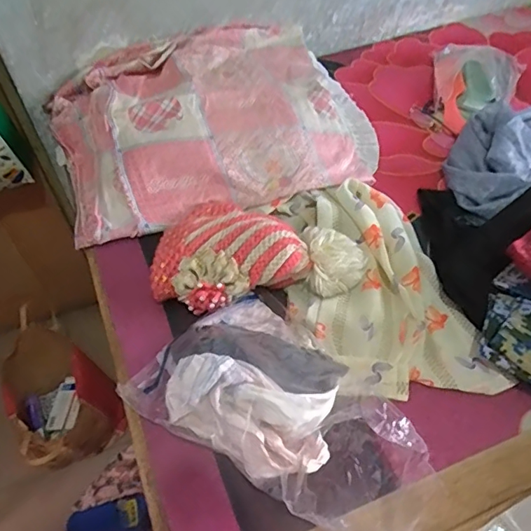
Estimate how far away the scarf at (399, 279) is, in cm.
73.8
